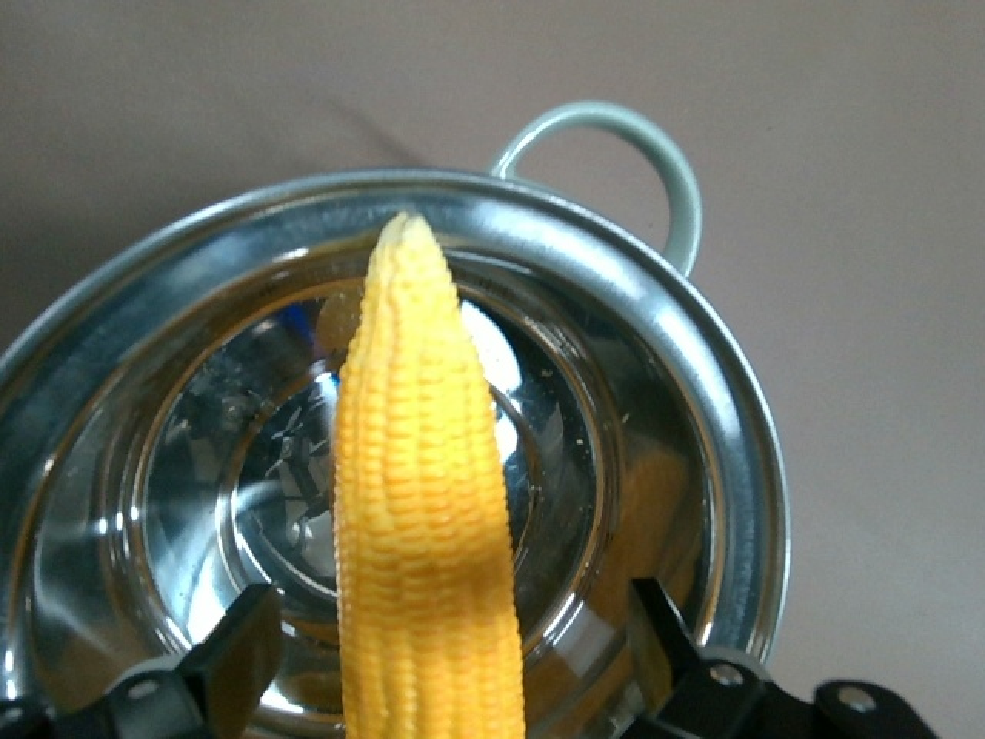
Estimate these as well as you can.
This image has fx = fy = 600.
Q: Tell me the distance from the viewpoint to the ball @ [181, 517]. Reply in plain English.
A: No ball in view, so I can't say.
Q: How far are you from the cob @ [456, 618]? Measure from the fingertips. Reply in plain English.
A: Estimated at 1.5 cm.
